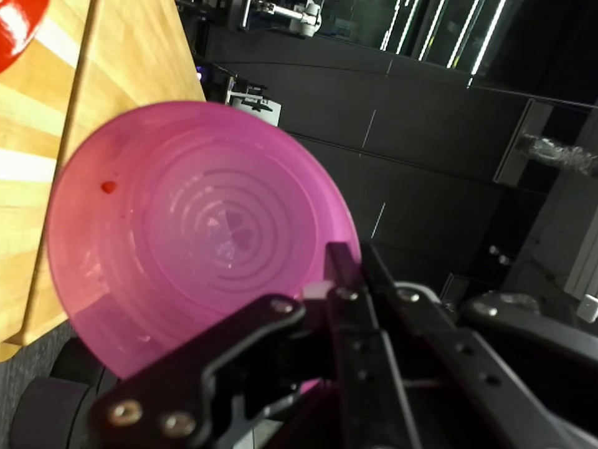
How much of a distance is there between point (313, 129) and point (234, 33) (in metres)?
1.387

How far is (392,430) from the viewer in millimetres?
72

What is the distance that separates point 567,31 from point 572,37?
87 millimetres

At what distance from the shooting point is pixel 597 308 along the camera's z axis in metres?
4.004

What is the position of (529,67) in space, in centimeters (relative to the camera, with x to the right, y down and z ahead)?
(254.4, -174.2, 523.8)

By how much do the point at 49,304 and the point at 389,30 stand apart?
520.3 centimetres

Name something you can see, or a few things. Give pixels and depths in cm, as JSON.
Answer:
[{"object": "purple bowl", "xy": [220, 231], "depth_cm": 18.4}]

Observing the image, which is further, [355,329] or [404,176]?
[404,176]

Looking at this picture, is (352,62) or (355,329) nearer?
(355,329)

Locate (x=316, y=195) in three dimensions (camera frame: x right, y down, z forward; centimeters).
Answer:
(0.7, -1.1, 18.0)

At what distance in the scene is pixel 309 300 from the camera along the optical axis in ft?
0.434

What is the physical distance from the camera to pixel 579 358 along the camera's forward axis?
104 mm

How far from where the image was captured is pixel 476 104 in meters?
5.333

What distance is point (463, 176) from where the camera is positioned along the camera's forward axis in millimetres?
5584

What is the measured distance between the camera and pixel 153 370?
9.2 centimetres

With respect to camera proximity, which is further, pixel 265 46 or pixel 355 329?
pixel 265 46

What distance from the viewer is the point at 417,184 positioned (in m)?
5.610
